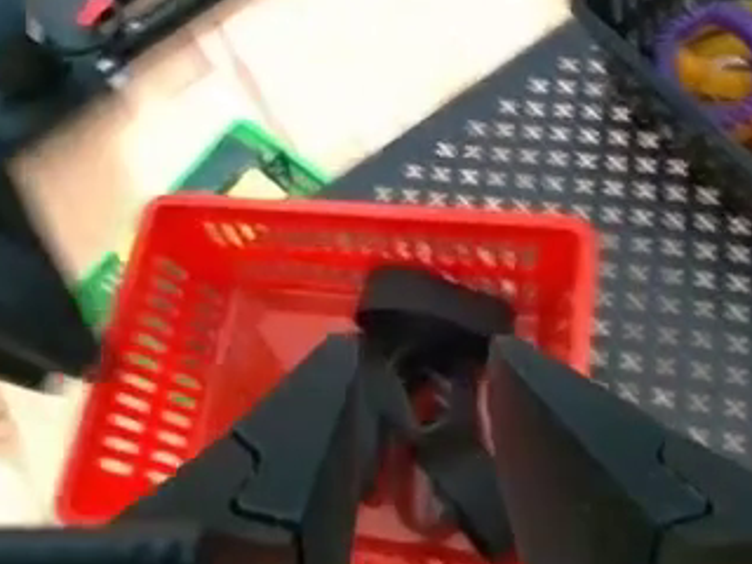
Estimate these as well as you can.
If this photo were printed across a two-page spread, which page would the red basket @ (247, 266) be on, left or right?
Left.

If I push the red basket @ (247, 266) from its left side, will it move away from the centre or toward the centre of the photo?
Toward the centre.

